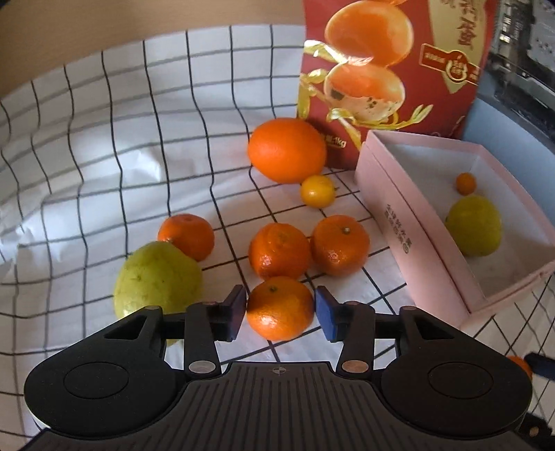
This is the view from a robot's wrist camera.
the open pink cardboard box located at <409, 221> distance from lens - 0.185 metres
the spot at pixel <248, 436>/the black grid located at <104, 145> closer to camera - The spot at pixel <248, 436>
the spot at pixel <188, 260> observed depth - 0.151 metres
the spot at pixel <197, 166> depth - 0.242 metres
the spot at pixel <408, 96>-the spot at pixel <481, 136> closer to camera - The spot at pixel <408, 96>
